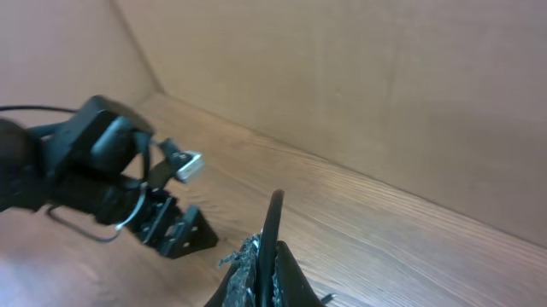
Depth to point 529,89, please. [cm]
Maybe 35.7 centimetres.
distance from camera to point 339,267, in cm?
Estimated at 55.6 centimetres.
Can you tell me whether point 325,253 or point 431,78 is closer to the camera?
I'd say point 431,78.
In this image, which is closer: point 396,280 or point 121,275?
Point 396,280, by the look of it.
How far are point 396,280 and point 110,163 from each other, in cm?
Around 52.1 centimetres, point to point.
